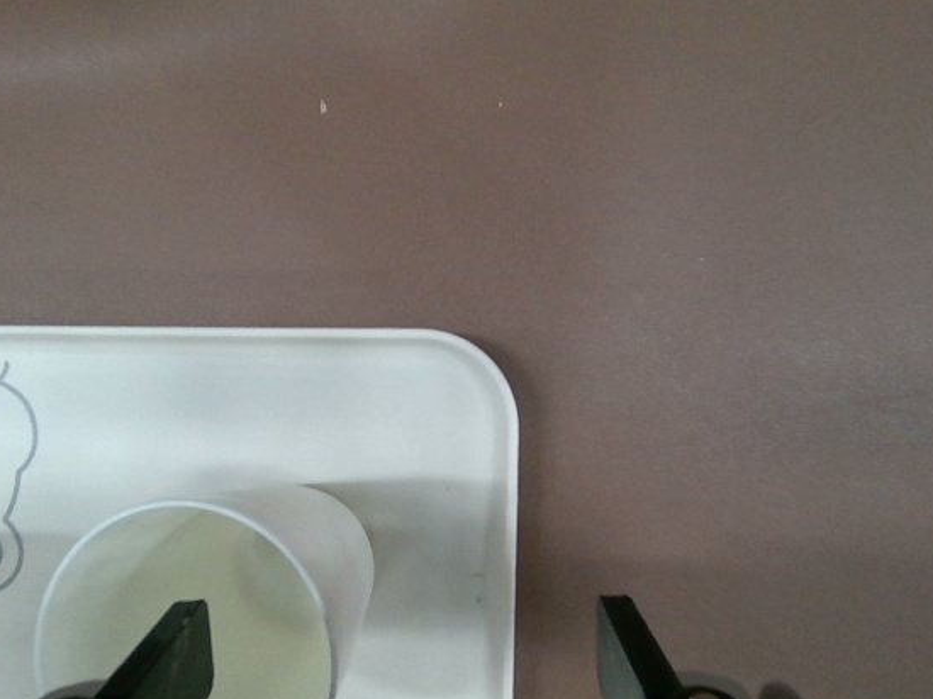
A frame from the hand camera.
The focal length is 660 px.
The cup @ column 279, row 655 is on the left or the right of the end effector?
I'd say left.
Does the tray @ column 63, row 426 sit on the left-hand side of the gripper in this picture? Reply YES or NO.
YES
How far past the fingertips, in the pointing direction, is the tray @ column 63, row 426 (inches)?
Around 3.6 inches forward.
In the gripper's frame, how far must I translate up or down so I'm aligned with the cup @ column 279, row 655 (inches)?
It's 1.8 inches down.
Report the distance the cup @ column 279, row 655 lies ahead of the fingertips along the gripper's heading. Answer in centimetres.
5.7 centimetres along the approach axis.
